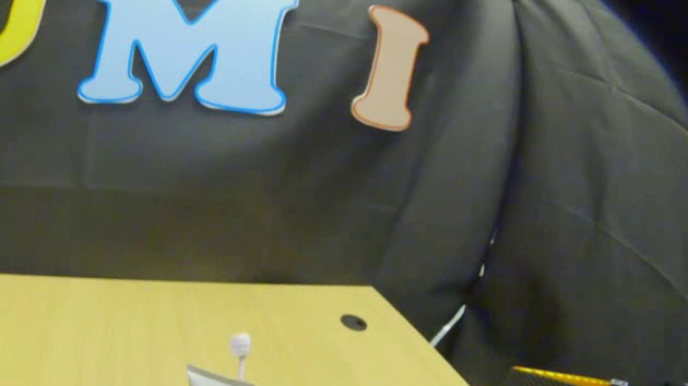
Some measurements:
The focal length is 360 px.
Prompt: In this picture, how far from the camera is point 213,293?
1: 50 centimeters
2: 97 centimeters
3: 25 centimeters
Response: 1

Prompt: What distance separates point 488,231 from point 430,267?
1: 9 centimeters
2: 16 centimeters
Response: 2

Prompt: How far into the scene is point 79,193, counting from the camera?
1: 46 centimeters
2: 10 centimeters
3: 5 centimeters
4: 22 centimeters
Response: 1

